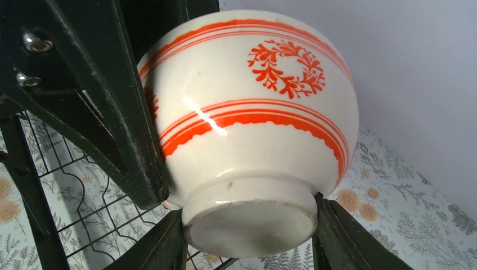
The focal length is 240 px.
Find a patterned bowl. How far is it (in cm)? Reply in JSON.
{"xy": [244, 73], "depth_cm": 7.7}
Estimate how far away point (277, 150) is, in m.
0.076
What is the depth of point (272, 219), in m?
0.082
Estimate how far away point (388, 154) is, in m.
0.488
